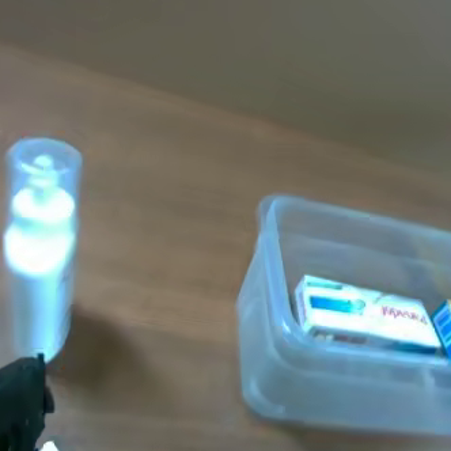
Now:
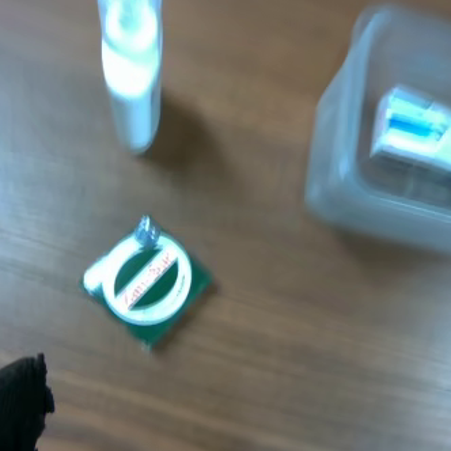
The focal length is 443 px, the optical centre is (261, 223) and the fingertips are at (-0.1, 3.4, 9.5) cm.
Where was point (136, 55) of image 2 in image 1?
[48, 228]
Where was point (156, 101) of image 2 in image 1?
[67, 293]
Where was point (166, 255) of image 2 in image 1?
out of view
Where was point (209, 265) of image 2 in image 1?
out of view
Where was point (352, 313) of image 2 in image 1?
out of view
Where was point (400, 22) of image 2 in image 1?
[296, 203]
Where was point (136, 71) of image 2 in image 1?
[46, 247]
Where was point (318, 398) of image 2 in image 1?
out of view
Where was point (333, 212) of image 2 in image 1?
[281, 399]
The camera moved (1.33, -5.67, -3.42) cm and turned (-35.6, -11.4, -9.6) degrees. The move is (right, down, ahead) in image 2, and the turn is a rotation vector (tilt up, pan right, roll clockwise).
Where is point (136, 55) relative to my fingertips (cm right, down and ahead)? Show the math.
Match in image 1: (48, 228)
Lens distortion: small
With the camera's turn undone = (48, 228) rotated by (35.6, 11.4, 9.6) degrees = (142, -111)
Parallax in y = -111 - 55 = -166 px
Pixels from centre = -111 - 223 = -334 px
Depth = (focal length · move down - pixels from centre · move ahead) / parallax = (443 · (-5.67) - (-334) · (-3.42)) / (-166) = (-2511.81 - 1142.28) / (-166) = -3654.09 / (-166) = 22.0 cm
Right of the camera ≈ -6.3 cm
Down from the camera ≈ -8.5 cm
Offset = (right, down, depth) - fingertips = (-6.3, -8.5, 22.0) - (-0.1, 3.4, 9.5) = (-6.2, -11.9, 12.5) cm
If I closed now, would that point be between the fingertips? no
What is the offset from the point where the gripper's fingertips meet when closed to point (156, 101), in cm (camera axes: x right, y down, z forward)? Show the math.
Match in image 1: (67, 293)
Lens distortion: small
With the camera's turn undone = (67, 293) rotated by (35.6, 11.4, 9.6) degrees = (165, -23)
Parallax in y = -23 - 101 = -124 px
Pixels from centre = -23 - 223 = -246 px
Depth = (focal length · move down - pixels from centre · move ahead) / parallax = (443 · (-5.67) - (-246) · (-3.42)) / (-124) = (-2511.81 - 841.32) / (-124) = -3353.13 / (-124) = 27.0 cm
Right of the camera = (x - centre x) · depth / focal length = (156 - 261) · 27.0 / 443 = -6.4 cm
Down from the camera = (y - centre y) · depth / focal length = (101 - 223) · 27.0 / 443 = -7.4 cm
Offset = (right, down, depth) - fingertips = (-6.4, -7.4, 27.0) - (-0.1, 3.4, 9.5) = (-6.3, -10.8, 17.5) cm
If I closed now, would that point be between the fingertips? no
